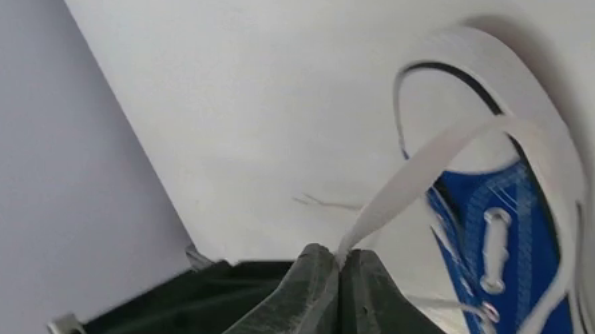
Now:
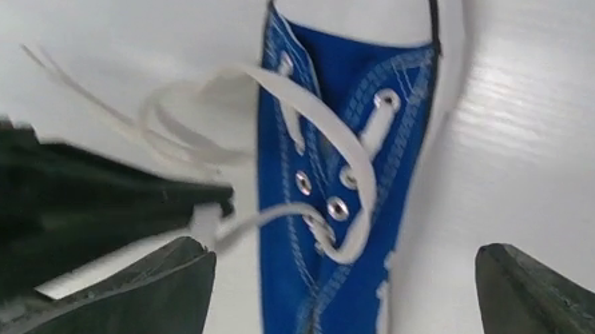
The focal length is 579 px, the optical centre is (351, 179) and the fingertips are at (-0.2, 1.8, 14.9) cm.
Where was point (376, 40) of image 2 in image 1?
[473, 170]
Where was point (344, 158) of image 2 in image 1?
[479, 269]
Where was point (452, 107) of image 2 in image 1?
[587, 191]
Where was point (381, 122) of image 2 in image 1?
[498, 235]
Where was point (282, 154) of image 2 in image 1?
[449, 263]
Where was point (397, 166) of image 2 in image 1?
[530, 268]
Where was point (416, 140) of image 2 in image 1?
[545, 241]
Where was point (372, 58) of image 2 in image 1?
[472, 185]
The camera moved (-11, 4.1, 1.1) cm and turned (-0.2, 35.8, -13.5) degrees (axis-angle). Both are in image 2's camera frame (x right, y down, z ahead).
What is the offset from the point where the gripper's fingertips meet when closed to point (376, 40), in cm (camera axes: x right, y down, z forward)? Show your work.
Match in image 1: (473, 170)
Lens distortion: small
Corrected for the turn = (473, 170) rotated by (0.2, -35.8, 13.5) degrees = (97, 152)
Disparity in x = 97 - 376 = -279 px
Pixels from centre = 97 - 351 = -254 px
Depth = (focal length · move right - pixels from centre · move ahead) / disparity = (579 · (-11) - (-254) · 1.1) / (-279) = (-6369 - (-279.4)) / (-279) = -6089.6 / (-279) = 21.8 cm
Right of the camera = (x - centre x) · depth / focal length = (376 - 351) · 21.8 / 579 = 0.9 cm
Down from the camera = (y - centre y) · depth / focal length = (40 - 179) · 21.8 / 579 = -5.2 cm
From the fingertips = (right, down, depth) - fingertips = (0.9, -5.2, 21.8) - (-0.2, 1.8, 14.9) = (1.1, -7.0, 6.9) cm
Between the fingers? no
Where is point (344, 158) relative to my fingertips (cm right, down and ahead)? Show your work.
Match in image 1: (479, 269)
Lens distortion: small
Corrected for the turn = (479, 269) rotated by (0.2, -35.8, 13.5) degrees = (77, 257)
Disparity in x = 77 - 344 = -267 px
Pixels from centre = 77 - 351 = -274 px
Depth = (focal length · move right - pixels from centre · move ahead) / disparity = (579 · (-11) - (-274) · 1.1) / (-267) = (-6369 - (-301.4)) / (-267) = -6067.6 / (-267) = 22.7 cm
Right of the camera = (x - centre x) · depth / focal length = (344 - 351) · 22.7 / 579 = -0.3 cm
Down from the camera = (y - centre y) · depth / focal length = (158 - 179) · 22.7 / 579 = -0.8 cm
From the fingertips = (right, down, depth) - fingertips = (-0.3, -0.8, 22.7) - (-0.2, 1.8, 14.9) = (-0.1, -2.6, 7.8) cm
Between the fingers? no
